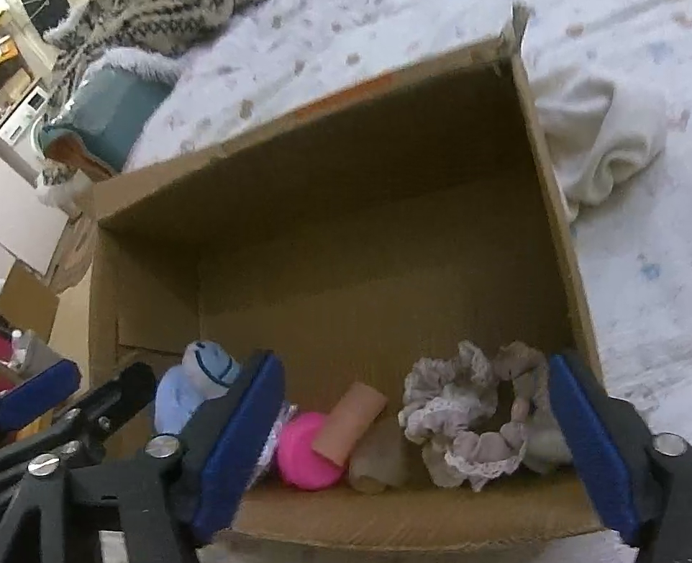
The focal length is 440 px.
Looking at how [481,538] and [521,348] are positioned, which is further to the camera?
[521,348]

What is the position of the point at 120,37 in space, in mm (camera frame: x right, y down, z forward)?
(-401, -391, 596)

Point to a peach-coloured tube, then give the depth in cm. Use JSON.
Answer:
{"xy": [352, 421], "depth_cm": 24.4}

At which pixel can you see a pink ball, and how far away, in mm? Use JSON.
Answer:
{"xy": [308, 450], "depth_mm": 243}

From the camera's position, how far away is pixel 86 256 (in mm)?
2061

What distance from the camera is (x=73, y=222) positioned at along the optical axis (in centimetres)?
249.9

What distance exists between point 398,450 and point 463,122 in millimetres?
178

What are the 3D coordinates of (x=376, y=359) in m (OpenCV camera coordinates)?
(0.018, 0.047, 0.264)

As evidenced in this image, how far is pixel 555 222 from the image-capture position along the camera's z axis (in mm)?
141

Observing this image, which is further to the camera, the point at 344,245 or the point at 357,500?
the point at 344,245

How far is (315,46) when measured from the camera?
652 mm

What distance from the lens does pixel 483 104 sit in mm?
180

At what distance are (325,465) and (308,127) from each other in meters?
0.184

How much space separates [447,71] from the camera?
0.535 ft

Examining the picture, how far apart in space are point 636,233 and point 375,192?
166mm

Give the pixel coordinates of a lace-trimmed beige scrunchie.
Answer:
(474, 425)

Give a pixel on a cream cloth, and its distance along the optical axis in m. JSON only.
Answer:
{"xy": [603, 140], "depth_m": 0.217}

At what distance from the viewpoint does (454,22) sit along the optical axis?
0.462m

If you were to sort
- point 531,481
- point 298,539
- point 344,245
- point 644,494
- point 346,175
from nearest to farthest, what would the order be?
1. point 644,494
2. point 298,539
3. point 531,481
4. point 346,175
5. point 344,245

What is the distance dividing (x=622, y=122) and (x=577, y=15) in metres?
0.256

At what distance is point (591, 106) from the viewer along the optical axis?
22.7cm
